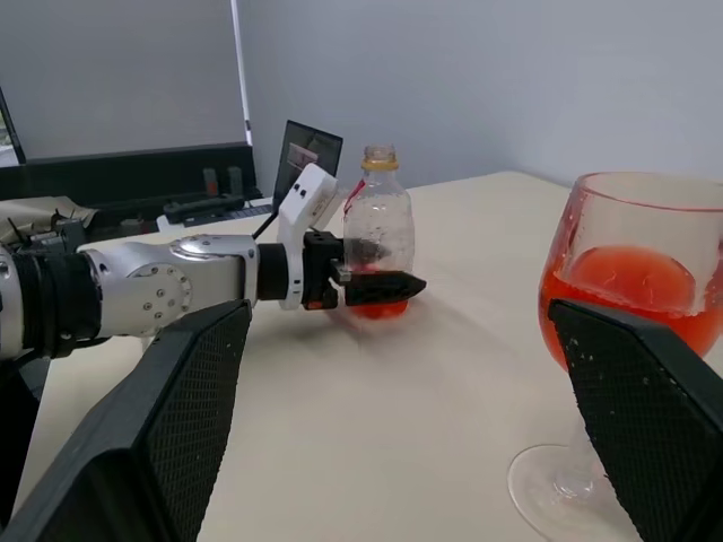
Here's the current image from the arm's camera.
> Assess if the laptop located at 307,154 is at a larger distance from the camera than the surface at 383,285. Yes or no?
Yes
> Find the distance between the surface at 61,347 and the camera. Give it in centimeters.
Approximately 27.6 centimeters.
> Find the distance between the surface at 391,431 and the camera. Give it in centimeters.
About 31.8 centimeters.
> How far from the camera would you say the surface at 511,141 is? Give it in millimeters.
Estimated at 822 millimeters.
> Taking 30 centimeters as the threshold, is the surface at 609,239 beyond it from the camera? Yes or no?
No
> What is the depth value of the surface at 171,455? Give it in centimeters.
I'd say 6.2 centimeters.
